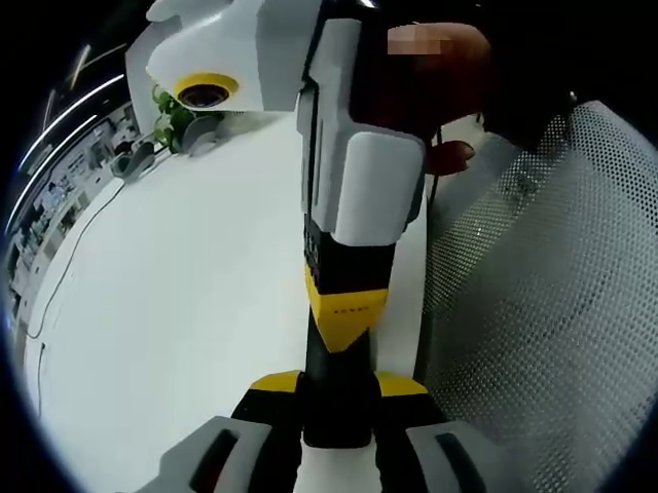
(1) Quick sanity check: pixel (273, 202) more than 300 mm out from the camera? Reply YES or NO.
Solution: NO.
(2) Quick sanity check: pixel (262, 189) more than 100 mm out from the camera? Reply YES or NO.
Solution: YES.
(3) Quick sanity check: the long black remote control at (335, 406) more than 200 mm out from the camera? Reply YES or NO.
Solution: NO.
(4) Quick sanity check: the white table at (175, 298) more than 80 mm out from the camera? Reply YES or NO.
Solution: YES.
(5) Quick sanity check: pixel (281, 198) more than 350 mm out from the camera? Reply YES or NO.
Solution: NO.
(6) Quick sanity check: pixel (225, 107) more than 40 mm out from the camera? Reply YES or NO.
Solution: YES.
